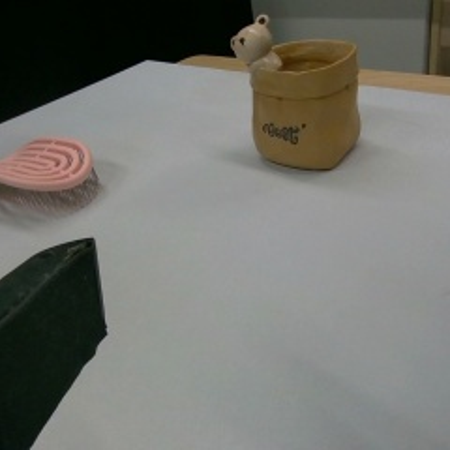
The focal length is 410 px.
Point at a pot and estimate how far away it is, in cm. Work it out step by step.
Position in the image: (306, 102)
Edge pixels: (254, 107), (357, 103)
Apparent span = √((357 - 254)² + (107 - 103)²) = 103 px
Physical span ≈ 7.5 cm
Depth = focal length × physical span / apparent span = 410 × 7.5 / 103 = 29.9 cm
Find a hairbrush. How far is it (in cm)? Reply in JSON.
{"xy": [34, 167], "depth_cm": 33.6}
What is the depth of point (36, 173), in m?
0.327
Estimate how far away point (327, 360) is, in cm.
18.3
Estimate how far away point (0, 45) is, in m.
1.136
